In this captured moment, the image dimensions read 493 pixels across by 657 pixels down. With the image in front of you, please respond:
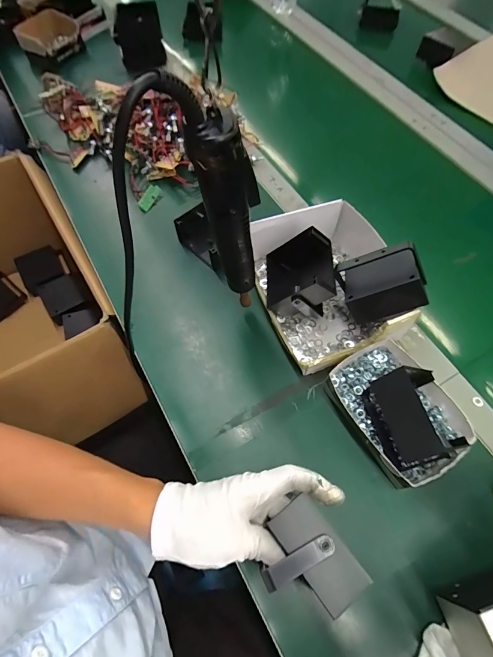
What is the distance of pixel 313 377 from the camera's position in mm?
427

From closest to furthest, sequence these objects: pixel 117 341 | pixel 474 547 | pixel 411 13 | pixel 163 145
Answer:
pixel 474 547
pixel 117 341
pixel 163 145
pixel 411 13

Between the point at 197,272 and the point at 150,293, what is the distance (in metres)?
0.074

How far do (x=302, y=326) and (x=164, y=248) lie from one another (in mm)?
242

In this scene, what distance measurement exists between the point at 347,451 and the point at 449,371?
6.68 inches

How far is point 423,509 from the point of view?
1.169 feet

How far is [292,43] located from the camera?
937 millimetres

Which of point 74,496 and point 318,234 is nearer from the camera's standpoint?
point 74,496

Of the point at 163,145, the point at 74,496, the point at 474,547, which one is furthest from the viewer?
the point at 163,145

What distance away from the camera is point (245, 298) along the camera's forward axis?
0.433 metres

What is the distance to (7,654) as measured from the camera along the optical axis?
243mm

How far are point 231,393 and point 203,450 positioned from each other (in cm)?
7.3

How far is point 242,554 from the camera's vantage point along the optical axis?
27.3 centimetres

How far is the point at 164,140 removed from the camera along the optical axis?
58.9 cm

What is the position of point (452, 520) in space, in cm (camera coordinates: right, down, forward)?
(21.7, 20.2, 35.0)

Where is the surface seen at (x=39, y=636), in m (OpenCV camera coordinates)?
(-0.159, 0.239, 0.268)

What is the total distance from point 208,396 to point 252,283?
0.479ft

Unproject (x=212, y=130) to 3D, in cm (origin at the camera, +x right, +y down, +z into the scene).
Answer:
(-2.1, -12.6, 22.5)

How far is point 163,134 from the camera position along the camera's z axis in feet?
1.908

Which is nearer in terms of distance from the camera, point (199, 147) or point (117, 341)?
point (199, 147)

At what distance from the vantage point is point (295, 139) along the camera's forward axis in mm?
1319

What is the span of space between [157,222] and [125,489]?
0.393 m

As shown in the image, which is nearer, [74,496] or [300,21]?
[74,496]
